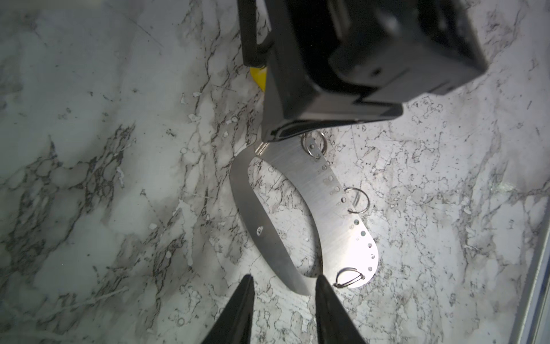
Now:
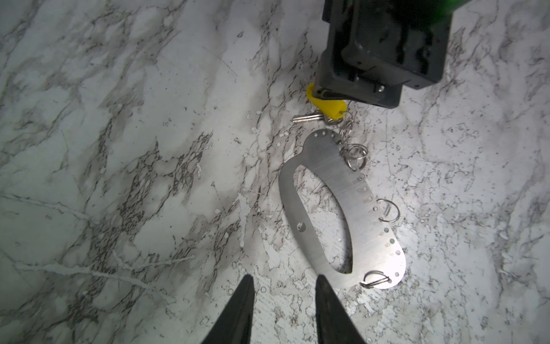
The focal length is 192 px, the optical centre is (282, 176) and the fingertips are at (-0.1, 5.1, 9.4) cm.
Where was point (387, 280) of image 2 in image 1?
[361, 278]
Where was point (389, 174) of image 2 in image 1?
[356, 158]
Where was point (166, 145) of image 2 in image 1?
[66, 146]
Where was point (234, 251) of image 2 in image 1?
[181, 273]
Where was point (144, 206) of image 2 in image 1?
[44, 233]
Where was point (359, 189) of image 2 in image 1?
[325, 179]
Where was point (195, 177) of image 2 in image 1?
[117, 185]
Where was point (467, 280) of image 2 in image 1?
[436, 260]
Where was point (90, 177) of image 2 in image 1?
out of view
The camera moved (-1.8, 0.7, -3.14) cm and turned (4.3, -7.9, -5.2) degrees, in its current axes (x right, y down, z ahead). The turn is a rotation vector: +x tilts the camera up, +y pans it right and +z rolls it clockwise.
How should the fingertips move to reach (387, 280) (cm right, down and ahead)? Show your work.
In image 1: (361, 278)
Lens distortion: small
With the camera's turn undone = (361, 278) rotated by (-4.3, 7.9, 5.2) degrees = (387, 314)
Disparity in y = 314 - 280 = 34 px
Pixels from centre = 314 - 176 = 138 px
Depth = (focal length * move down - pixels from centre * move ahead) / disparity = (192 * 0.7 - 138 * (-3.14)) / 34 = (134.4 - (-433.32)) / 34 = 567.72 / 34 = 16.7 cm
Right of the camera ~ 9.1 cm
Down from the camera ~ 8.4 cm
From the fingertips = (right, down, depth) - fingertips = (9.1, 8.4, 16.7) - (-0.1, 5.1, 9.4) = (9.2, 3.3, 7.3) cm
Is that point where the fingertips would close? no
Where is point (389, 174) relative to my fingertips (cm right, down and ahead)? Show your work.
In image 1: (356, 158)
Lens distortion: small
With the camera's turn undone = (356, 158) rotated by (-4.3, 7.9, 5.2) degrees = (389, 180)
Disparity in y = 180 - 174 = 6 px, too small to triangulate
Estimated depth ~ 19.7 cm
Right of the camera = (x - centre x) * depth / focal length = (389 - 282) * 19.7 / 192 = 11.0 cm
Down from the camera = (y - centre y) * depth / focal length = (174 - 176) * 19.7 / 192 = -0.2 cm
From the fingertips = (right, down, depth) - fingertips = (11.0, -0.2, 19.7) - (-0.1, 5.1, 9.4) = (11.1, -5.3, 10.3) cm
Is that point where the fingertips would close? no
